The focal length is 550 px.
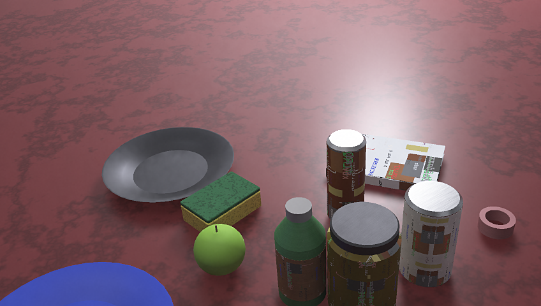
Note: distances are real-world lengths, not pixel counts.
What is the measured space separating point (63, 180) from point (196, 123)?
26.5 centimetres

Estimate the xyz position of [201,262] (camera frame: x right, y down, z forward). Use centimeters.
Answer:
(-8.8, 13.9, 70.1)

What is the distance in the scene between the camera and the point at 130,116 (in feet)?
3.624

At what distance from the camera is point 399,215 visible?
2.644 ft

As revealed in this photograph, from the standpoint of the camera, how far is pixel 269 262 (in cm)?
74.3

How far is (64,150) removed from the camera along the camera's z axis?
1016mm

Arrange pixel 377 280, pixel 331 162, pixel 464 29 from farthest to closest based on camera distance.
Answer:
pixel 464 29 → pixel 331 162 → pixel 377 280

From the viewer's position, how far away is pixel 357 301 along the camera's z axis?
616 mm

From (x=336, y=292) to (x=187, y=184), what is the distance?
355mm

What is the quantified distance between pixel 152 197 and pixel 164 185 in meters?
0.043

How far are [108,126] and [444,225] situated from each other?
69.6cm

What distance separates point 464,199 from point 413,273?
199 mm

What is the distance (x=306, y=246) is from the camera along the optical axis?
2.034ft

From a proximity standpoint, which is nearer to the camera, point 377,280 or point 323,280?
point 377,280

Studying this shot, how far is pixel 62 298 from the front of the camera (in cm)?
70.3

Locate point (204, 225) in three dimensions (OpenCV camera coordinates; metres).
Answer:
(-0.093, 0.102, 0.780)

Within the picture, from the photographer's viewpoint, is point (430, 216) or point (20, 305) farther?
point (20, 305)

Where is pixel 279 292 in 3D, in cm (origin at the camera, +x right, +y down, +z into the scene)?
(1.1, 17.3, 68.5)

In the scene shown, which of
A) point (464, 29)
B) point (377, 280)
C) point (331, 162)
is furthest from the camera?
point (464, 29)

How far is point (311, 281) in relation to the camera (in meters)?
0.649

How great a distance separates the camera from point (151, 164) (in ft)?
3.122

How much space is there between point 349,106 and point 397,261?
1.723 feet
